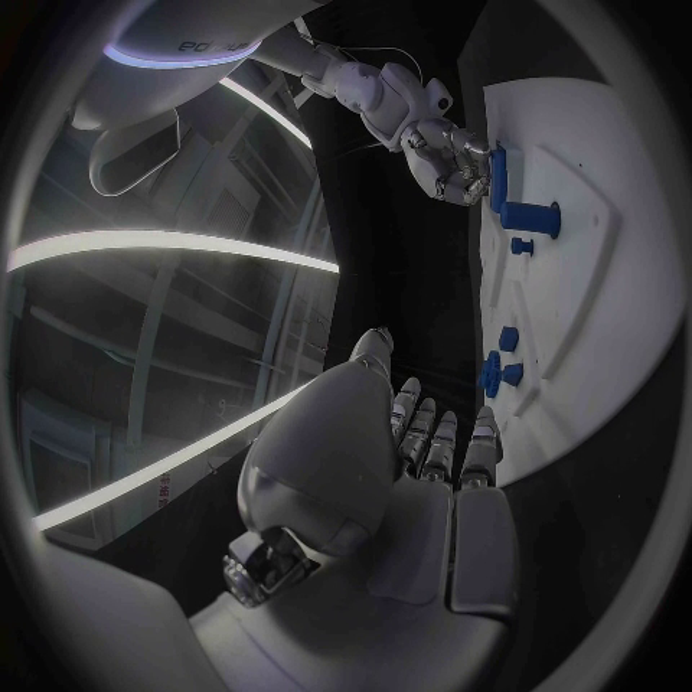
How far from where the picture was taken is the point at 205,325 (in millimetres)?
1758

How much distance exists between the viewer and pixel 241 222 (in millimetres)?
2119

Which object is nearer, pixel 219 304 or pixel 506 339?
pixel 506 339

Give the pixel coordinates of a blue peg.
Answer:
(531, 216)

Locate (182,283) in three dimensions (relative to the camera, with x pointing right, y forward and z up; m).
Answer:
(-1.645, 1.508, 0.503)

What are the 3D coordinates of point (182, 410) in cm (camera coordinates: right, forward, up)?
(-173.1, 158.8, -52.7)

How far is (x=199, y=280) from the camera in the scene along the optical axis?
1.661 m

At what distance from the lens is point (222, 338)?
1.940 meters

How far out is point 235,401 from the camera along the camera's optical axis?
2108mm

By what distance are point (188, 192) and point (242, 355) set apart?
1.672 meters

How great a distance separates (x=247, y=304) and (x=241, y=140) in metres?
1.847

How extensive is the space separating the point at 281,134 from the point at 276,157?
39.4 centimetres

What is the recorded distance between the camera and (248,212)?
2181mm

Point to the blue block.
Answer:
(496, 179)

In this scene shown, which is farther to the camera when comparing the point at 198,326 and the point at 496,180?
the point at 198,326

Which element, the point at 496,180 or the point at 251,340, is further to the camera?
the point at 251,340

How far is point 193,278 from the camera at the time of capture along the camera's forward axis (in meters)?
1.609

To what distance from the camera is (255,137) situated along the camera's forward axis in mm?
2010

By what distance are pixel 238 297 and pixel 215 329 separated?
405mm
